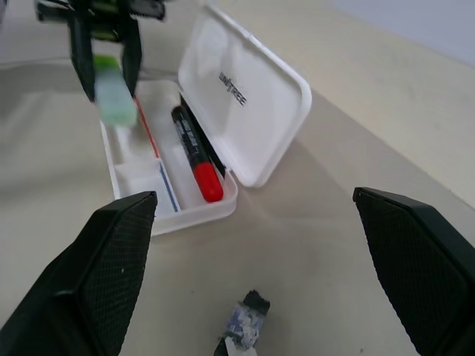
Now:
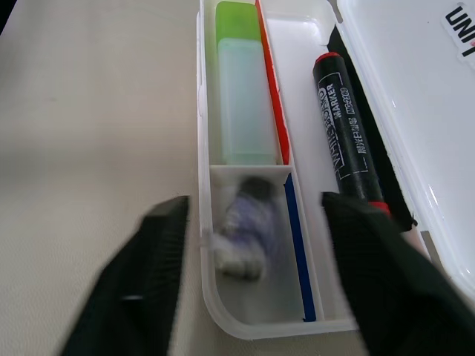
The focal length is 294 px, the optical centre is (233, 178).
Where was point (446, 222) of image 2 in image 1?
[239, 163]
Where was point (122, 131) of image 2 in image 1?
[60, 166]
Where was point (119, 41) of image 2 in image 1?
[48, 124]
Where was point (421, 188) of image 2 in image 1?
[229, 153]
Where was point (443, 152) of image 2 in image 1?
[231, 133]
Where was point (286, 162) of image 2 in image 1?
[157, 157]
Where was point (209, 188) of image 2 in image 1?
[118, 180]
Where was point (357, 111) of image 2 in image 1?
[193, 128]
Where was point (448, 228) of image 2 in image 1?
[240, 164]
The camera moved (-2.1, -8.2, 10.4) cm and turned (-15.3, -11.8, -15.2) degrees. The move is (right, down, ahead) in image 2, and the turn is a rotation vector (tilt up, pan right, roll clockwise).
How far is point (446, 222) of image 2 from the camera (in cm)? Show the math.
Same point in image 1: (239, 163)
Lens distortion: small
Corrected for the turn = (239, 163) rotated by (15.3, 11.8, 15.2) degrees = (317, 91)
Parallax in y = 91 - 222 = -131 px
Pixels from centre = 91 - 178 = -87 px
Depth = (focal length * move down - pixels from centre * move ahead) / parallax = (294 * (-8.2) - (-87) * 10.4) / (-131) = (-2410.8 - (-904.8)) / (-131) = -1506 / (-131) = 11.5 cm
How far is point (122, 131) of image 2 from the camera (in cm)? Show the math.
Same point in image 1: (60, 166)
Lens distortion: small
Corrected for the turn = (60, 166) rotated by (15.3, 11.8, 15.2) degrees = (144, 53)
Parallax in y = 53 - 131 = -78 px
Pixels from centre = 53 - 178 = -125 px
Depth = (focal length * move down - pixels from centre * move ahead) / parallax = (294 * (-8.2) - (-125) * 10.4) / (-78) = (-2410.8 - (-1300)) / (-78) = -1110.8 / (-78) = 14.2 cm
